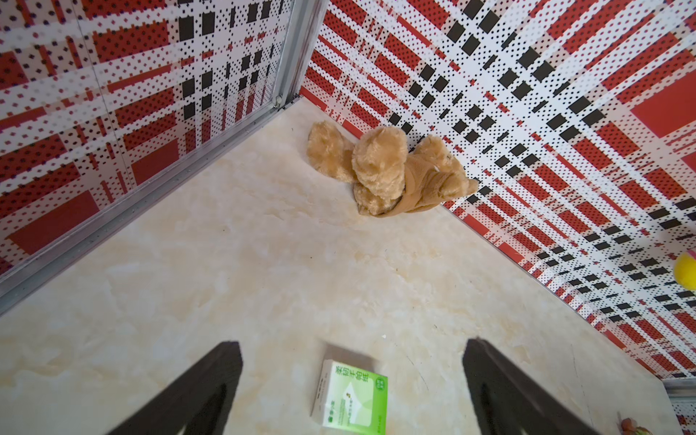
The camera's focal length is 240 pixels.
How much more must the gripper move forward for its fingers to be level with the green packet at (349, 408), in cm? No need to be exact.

~8 centimeters

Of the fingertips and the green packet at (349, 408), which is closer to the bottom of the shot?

the green packet at (349, 408)

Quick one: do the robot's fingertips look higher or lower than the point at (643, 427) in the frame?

higher

